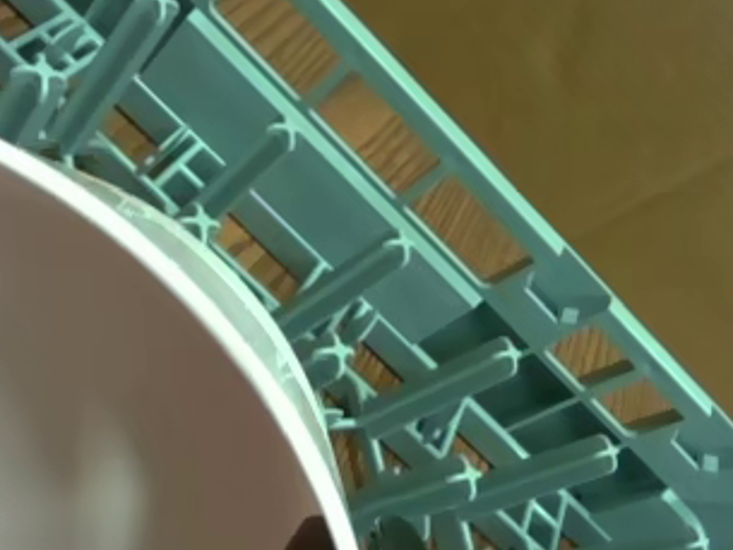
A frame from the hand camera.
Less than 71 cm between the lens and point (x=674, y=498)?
Yes
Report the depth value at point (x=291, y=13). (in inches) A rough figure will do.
About 11 in
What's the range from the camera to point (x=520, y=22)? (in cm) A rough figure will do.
About 42 cm
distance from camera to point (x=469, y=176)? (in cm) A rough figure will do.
About 28 cm
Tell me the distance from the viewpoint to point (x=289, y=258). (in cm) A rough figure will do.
About 32 cm
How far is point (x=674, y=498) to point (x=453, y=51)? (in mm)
About 258 mm
